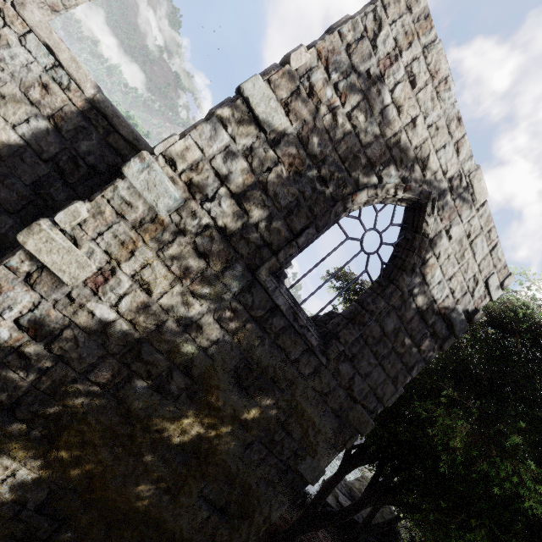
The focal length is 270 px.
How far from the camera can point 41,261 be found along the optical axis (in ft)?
9.73

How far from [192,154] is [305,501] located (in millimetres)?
19406

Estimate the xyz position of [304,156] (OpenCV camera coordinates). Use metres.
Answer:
(0.47, -1.62, 3.83)

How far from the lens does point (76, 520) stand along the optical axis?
146 inches

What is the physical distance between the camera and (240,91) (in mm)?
3354

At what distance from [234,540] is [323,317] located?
5.26 m

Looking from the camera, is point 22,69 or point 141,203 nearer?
point 141,203

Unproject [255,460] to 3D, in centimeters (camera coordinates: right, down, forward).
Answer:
(-26, 320, 458)

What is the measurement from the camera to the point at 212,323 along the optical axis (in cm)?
385

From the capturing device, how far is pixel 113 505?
3855mm

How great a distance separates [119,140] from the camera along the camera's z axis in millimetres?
4105

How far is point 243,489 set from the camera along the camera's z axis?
4.60 meters

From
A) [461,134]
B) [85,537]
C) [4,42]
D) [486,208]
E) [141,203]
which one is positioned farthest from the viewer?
[486,208]

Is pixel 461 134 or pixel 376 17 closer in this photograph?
pixel 376 17

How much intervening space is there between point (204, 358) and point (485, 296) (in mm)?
5985

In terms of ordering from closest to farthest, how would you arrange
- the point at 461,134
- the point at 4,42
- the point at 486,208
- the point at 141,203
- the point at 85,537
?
the point at 141,203
the point at 4,42
the point at 85,537
the point at 461,134
the point at 486,208

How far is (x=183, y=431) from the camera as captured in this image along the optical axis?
4004mm

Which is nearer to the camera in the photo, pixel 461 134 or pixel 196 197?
pixel 196 197

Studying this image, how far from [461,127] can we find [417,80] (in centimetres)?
123

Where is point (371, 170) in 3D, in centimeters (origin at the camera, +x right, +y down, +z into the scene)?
(158, -158, 425)

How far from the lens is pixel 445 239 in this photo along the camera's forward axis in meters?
5.11

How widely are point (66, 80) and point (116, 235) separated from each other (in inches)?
98.4

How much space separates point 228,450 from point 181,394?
1328 millimetres
